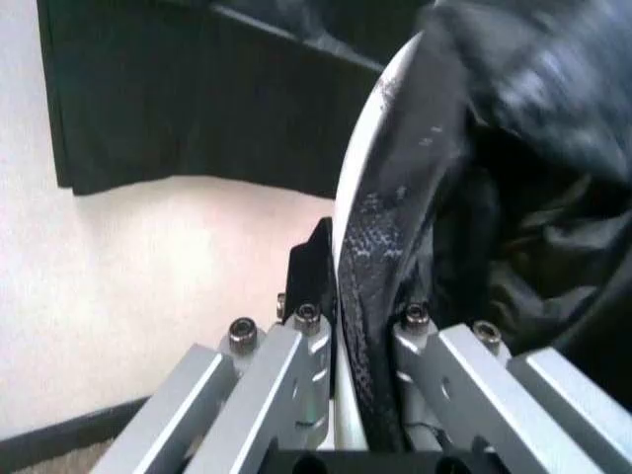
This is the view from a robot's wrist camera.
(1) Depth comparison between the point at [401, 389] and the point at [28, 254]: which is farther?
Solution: point at [28, 254]
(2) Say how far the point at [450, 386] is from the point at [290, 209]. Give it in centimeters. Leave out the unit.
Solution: 36.1
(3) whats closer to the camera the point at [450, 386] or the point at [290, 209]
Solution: point at [450, 386]
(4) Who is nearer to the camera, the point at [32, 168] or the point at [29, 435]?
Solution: point at [32, 168]
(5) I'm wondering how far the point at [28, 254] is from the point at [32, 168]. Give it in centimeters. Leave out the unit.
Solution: 7.1
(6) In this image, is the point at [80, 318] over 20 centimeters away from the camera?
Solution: yes
